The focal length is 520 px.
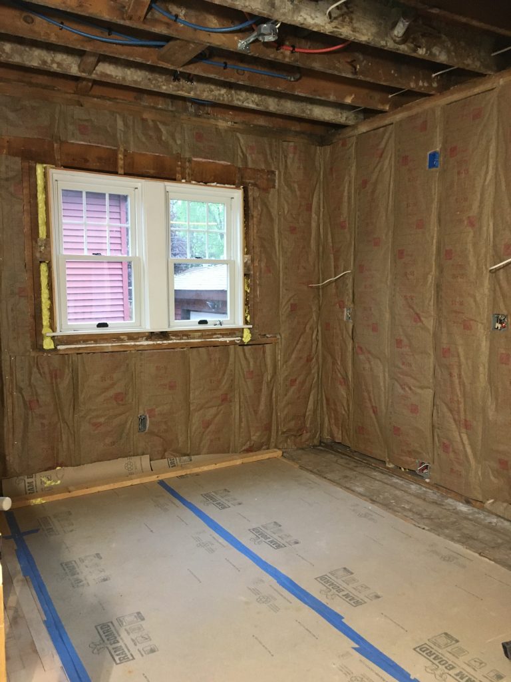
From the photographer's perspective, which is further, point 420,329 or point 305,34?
point 420,329

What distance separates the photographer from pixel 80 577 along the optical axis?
2.74m

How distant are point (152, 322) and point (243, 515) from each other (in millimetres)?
1695

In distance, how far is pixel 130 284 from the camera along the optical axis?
418 centimetres

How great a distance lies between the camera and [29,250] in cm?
372

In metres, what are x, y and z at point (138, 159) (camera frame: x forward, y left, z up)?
(4.04, 0.91, 1.42)

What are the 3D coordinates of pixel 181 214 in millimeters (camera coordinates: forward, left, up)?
(4328, 622, 1063)

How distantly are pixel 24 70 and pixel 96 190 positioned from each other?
89 cm

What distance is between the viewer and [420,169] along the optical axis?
12.8 feet

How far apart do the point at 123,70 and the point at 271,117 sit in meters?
1.45

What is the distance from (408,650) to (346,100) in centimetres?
352

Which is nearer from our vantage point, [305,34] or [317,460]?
[305,34]

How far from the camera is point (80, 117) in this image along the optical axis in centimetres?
384

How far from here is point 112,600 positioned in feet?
8.30

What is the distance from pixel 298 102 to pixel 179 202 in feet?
4.10

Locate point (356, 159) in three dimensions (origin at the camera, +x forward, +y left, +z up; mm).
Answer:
(4520, -883, 1588)

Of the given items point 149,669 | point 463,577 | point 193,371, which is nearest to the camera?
point 149,669

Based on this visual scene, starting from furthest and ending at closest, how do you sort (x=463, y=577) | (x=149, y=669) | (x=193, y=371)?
(x=193, y=371), (x=463, y=577), (x=149, y=669)

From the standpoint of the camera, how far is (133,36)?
305cm

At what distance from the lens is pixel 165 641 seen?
2.23 metres

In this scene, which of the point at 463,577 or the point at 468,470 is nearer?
the point at 463,577

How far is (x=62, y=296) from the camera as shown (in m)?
3.87

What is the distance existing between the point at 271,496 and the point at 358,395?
1.32m
